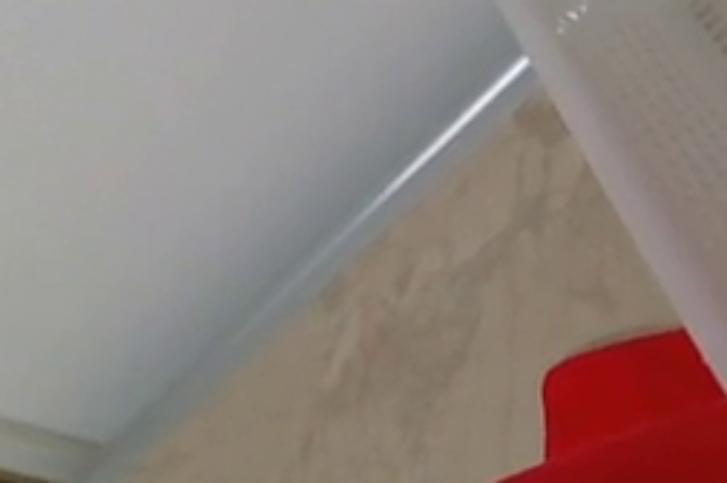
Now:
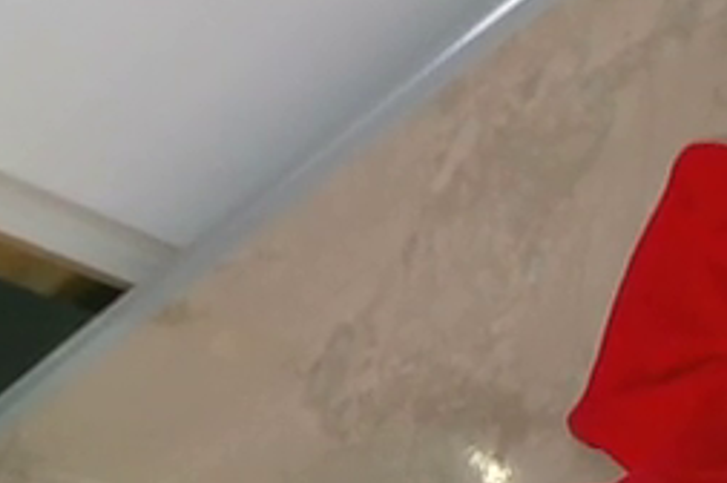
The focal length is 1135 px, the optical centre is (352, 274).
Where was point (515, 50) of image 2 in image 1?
[388, 246]
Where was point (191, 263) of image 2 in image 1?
[107, 466]
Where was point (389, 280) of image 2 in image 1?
[291, 479]
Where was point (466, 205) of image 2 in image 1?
[356, 401]
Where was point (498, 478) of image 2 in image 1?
out of view
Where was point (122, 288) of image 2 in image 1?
out of view
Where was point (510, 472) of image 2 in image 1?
out of view
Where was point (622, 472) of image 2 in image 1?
out of view
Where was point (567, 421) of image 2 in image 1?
out of view
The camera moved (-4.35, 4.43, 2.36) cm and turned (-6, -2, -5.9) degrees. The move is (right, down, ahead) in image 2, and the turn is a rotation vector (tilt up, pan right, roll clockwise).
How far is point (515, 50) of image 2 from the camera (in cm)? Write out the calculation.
In image 1: (388, 246)
Lens distortion: small
Without the rotation = (388, 246) rotated by (6, 2, 5.9) degrees = (437, 132)
Parallax in y = 132 - 50 = 82 px
Pixels from centre = 132 - 274 = -142 px
Depth = (focal length * move down - pixels from centre * move ahead) / parallax = (1135 * 4.43 - (-142) * 2.36) / 82 = (5028.05 - (-335.12)) / 82 = 5363.17 / 82 = 65.4 cm
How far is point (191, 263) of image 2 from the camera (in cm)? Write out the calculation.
In image 1: (107, 466)
Lens distortion: small
Without the rotation = (107, 466) rotated by (6, 2, 5.9) degrees = (139, 321)
Parallax in y = 321 - 263 = 58 px
Pixels from centre = 321 - 274 = 47 px
Depth = (focal length * move down - pixels from centre * move ahead) / parallax = (1135 * 4.43 - 47 * 2.36) / 58 = (5028.05 - 110.92) / 58 = 4917.13 / 58 = 84.8 cm
